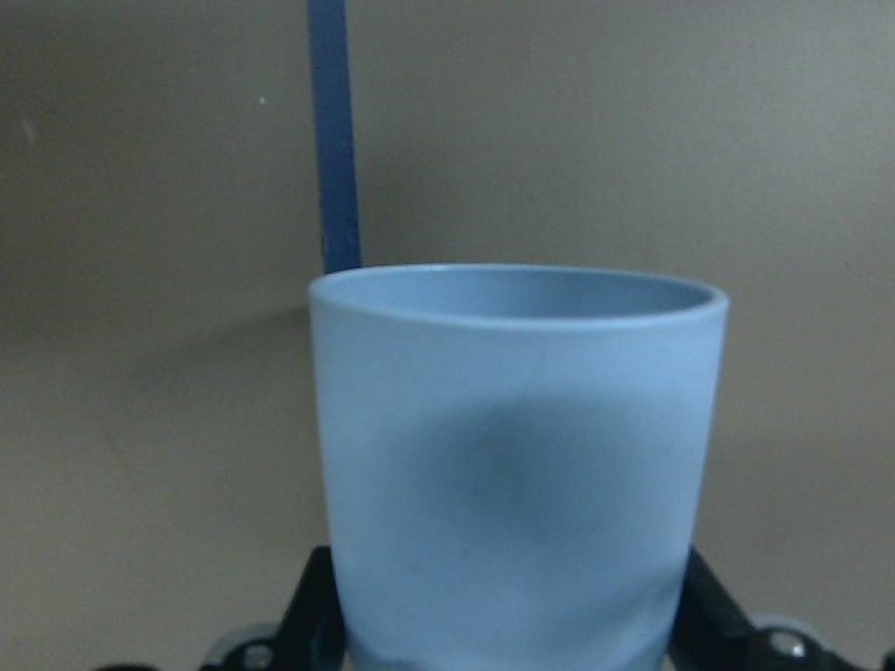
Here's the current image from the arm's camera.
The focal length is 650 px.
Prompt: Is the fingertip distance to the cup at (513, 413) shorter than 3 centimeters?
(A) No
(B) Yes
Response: (A)

